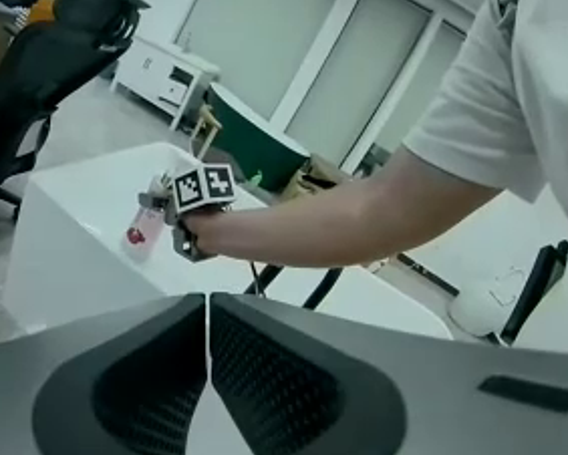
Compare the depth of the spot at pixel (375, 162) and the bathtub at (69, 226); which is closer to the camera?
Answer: bathtub at (69, 226)
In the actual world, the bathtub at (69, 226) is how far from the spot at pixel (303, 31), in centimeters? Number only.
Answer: 326.3
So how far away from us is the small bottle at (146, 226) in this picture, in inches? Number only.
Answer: 21.9
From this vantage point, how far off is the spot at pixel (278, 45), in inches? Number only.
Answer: 118.5
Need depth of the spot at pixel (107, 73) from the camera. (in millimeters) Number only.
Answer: 3031
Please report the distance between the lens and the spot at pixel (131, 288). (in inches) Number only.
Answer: 24.5
